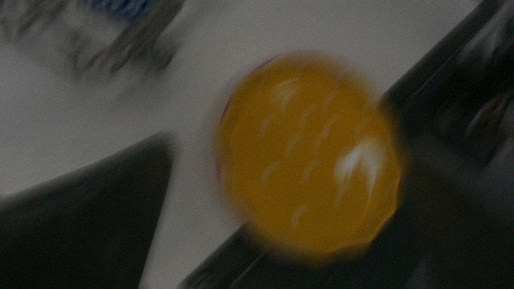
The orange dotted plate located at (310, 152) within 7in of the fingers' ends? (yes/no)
No

